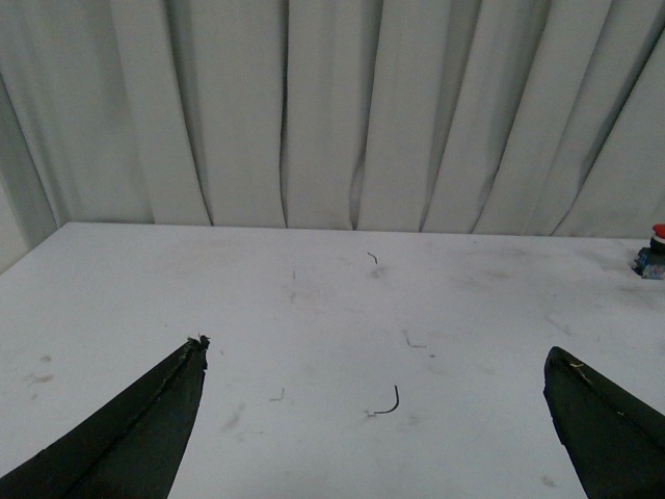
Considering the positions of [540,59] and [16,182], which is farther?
[16,182]

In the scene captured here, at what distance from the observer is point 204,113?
0.566m

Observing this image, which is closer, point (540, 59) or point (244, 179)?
point (540, 59)

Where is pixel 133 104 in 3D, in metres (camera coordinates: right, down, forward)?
(-0.267, -0.203, 0.552)

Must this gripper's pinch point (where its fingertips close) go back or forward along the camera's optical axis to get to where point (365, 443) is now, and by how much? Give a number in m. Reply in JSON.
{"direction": "forward", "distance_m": 0.260}

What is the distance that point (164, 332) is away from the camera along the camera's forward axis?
1.566ft

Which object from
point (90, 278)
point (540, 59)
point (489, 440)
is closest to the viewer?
point (489, 440)

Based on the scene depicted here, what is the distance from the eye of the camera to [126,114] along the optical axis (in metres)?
0.579

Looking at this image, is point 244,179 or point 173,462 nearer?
point 173,462

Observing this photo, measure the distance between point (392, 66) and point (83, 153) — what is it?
1.520 ft

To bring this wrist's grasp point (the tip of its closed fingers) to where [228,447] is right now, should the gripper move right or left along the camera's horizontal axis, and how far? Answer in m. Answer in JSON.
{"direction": "left", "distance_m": 0.099}

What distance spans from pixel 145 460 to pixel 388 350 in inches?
15.96

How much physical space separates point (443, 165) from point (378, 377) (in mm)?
339

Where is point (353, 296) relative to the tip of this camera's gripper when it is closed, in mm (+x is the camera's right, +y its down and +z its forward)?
(19, 33, 445)

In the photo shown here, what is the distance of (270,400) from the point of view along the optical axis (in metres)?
0.398

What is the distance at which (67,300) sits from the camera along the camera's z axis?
0.520m

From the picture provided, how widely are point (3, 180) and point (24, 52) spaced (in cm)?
16.9

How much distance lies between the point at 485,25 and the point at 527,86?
0.101m

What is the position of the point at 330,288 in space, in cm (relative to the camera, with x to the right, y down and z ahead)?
(-0.2, 4.4, 56.1)

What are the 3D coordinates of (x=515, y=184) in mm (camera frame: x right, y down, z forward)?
(278, -108, 627)

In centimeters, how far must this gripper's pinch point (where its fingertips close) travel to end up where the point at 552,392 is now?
4.4

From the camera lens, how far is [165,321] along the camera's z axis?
1.619 feet

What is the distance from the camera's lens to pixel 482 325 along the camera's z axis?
1.659 feet

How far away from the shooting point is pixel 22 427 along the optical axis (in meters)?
0.364

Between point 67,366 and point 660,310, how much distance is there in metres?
0.719

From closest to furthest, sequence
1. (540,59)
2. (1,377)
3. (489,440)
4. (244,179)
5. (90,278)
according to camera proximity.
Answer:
(489,440), (1,377), (540,59), (90,278), (244,179)

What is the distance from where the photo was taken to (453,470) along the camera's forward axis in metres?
0.343
